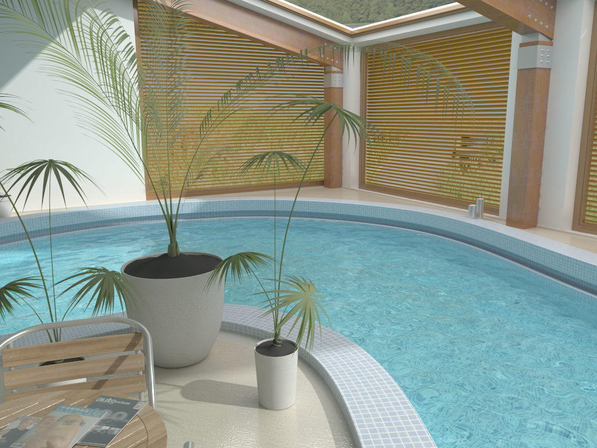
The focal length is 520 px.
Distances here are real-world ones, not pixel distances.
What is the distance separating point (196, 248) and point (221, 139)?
1044 cm

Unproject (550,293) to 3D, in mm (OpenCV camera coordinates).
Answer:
(2643, 732, 5433)

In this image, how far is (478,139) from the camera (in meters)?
8.75

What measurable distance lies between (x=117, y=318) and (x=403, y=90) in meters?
9.04

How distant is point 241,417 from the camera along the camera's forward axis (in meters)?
2.79

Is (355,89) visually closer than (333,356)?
No

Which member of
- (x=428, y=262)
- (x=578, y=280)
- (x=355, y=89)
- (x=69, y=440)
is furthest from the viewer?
(x=355, y=89)

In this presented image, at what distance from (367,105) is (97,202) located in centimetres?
588

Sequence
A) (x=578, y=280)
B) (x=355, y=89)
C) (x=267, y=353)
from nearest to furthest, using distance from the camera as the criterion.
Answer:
(x=267, y=353) < (x=578, y=280) < (x=355, y=89)

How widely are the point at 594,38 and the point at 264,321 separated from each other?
583 centimetres

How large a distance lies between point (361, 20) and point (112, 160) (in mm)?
9541

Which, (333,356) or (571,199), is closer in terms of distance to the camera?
(333,356)

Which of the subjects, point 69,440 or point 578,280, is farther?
point 578,280

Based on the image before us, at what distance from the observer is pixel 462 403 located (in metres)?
3.37

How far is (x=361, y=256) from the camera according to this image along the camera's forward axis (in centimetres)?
694

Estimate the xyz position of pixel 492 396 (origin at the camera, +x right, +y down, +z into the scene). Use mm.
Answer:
(1301, 1153, 3461)

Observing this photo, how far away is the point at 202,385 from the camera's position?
312 centimetres

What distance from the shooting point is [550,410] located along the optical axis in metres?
3.29

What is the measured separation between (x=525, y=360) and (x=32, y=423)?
11.6 ft

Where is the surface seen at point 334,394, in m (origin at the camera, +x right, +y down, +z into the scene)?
(0.21, 0.98, 2.99)

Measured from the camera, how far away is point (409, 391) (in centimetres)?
354

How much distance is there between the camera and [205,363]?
3400 mm

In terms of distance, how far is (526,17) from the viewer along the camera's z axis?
21.6ft
